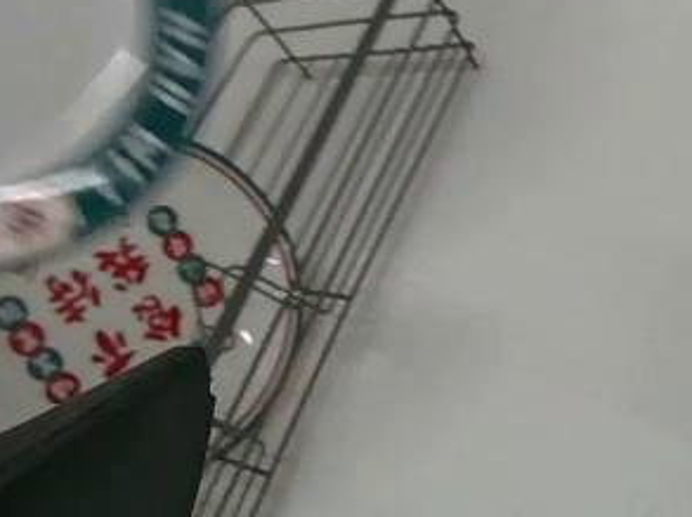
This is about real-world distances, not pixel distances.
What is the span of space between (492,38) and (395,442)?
0.944 ft

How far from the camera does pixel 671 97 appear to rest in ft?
1.628

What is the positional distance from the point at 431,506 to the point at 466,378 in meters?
0.069

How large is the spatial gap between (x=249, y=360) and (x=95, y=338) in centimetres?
10.5

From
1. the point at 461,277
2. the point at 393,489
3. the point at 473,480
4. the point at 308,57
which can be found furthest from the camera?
the point at 308,57

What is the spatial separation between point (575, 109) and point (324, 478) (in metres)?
0.256

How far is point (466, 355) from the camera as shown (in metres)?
0.503

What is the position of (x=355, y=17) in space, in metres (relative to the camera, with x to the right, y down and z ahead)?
(0.009, -0.195, 0.761)

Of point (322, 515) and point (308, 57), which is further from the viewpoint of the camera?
point (308, 57)

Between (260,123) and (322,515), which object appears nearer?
(322,515)

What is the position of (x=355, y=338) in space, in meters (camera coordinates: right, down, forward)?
(0.007, 0.048, 0.568)

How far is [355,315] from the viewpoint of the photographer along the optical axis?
0.577m

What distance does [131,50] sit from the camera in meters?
0.334

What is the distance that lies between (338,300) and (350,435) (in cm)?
9.7

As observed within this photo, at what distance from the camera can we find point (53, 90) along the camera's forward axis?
1.107 feet

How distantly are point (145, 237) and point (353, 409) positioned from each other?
0.503 ft

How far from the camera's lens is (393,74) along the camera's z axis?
2.238 feet

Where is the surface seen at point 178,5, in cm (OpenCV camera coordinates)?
(-5.6, -8.6, 32.8)

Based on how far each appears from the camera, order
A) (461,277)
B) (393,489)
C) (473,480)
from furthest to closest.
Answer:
(461,277) → (393,489) → (473,480)

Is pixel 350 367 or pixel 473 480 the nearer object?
pixel 473 480

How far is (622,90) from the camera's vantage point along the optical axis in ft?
1.721

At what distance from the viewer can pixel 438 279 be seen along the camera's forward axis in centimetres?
54.5

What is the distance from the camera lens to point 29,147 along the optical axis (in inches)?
13.46
